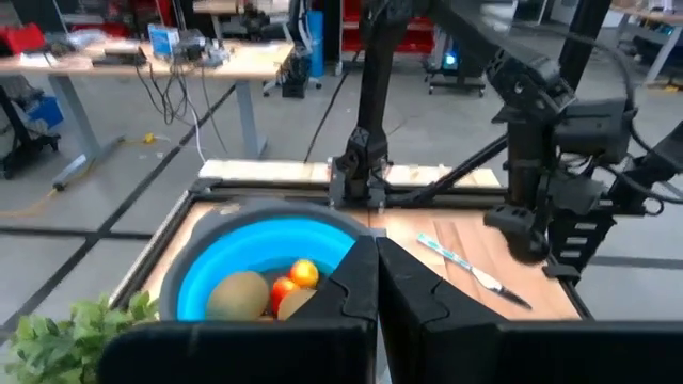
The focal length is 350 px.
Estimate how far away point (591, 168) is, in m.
0.43
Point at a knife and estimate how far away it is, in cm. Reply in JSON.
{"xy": [492, 284], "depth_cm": 60.5}
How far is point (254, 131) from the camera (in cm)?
252.4
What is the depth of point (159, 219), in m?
2.09
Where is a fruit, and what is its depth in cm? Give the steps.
Location: (238, 299)
Endpoints: (209, 296), (268, 296)
Apparent span = 268 - 209 = 59 px
Actual span ≈ 5.5 cm
Depth = focal length × actual span / apparent span = 350 × 5.5 / 59 = 32.6 cm
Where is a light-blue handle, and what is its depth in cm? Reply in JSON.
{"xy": [425, 240], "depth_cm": 69.2}
